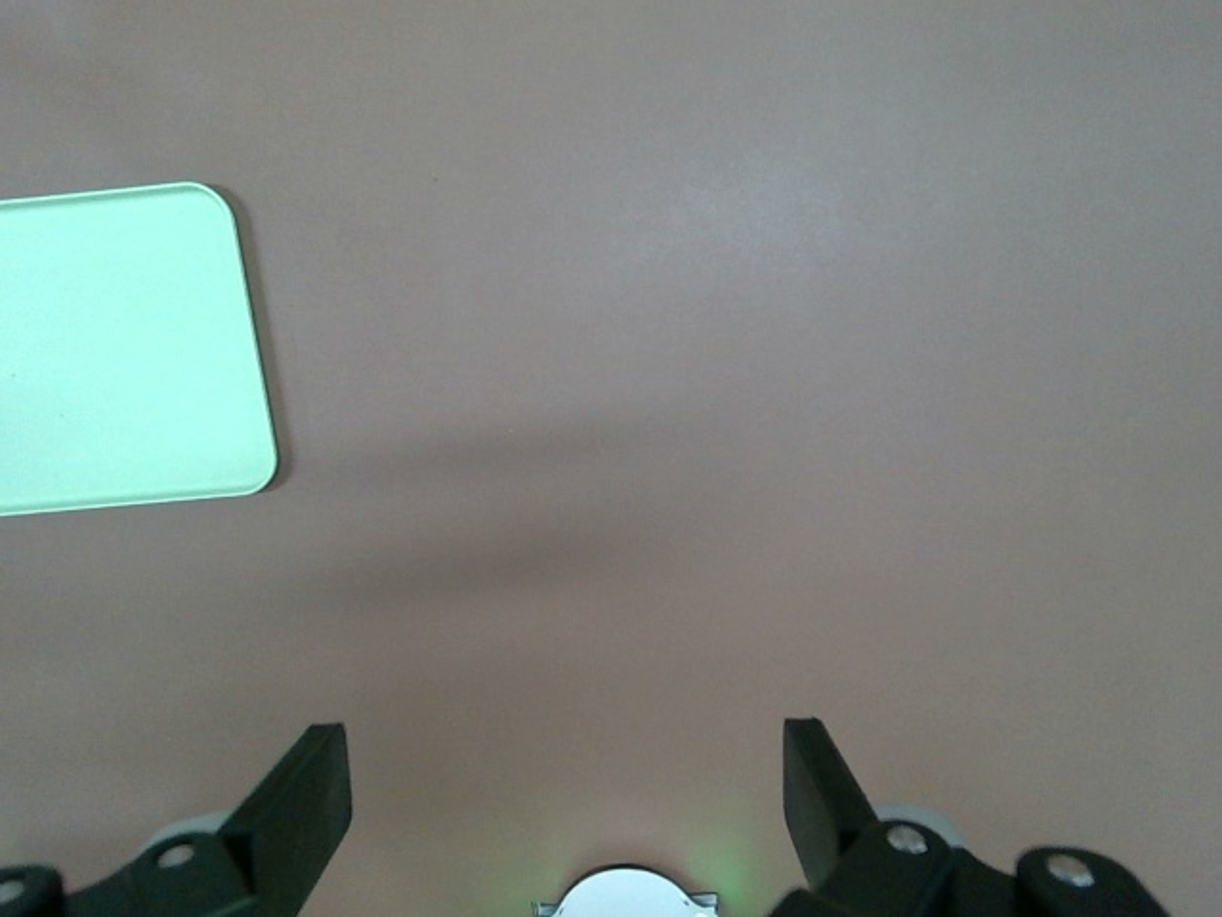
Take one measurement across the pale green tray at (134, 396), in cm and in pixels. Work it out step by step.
True size ≈ 27.0 cm
Opposite edges: (113, 191), (140, 503)
Size in pixels = √((140 - 113)² + (503 - 191)²) = 313 px
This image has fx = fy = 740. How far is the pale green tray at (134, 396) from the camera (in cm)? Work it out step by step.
Depth = focal length × true size / size in pixels = 740 × 27.0 / 313 = 63.8 cm
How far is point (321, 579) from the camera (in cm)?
68.0
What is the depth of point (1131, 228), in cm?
59.0
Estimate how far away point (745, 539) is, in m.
0.66
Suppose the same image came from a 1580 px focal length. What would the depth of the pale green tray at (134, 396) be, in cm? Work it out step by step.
Depth = focal length × true size / size in pixels = 1580 × 27.0 / 313 = 136.3 cm
